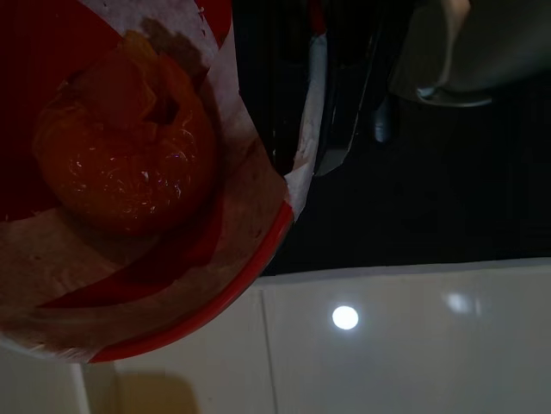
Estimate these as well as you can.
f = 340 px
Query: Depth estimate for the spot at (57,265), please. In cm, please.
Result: 15.9 cm.
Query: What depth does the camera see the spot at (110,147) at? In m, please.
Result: 0.142 m.
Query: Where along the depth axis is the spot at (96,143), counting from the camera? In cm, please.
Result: 14.2 cm.
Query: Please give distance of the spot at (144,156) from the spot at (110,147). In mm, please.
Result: 14 mm.
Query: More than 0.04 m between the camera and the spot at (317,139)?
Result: Yep.
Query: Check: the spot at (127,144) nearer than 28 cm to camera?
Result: Yep.
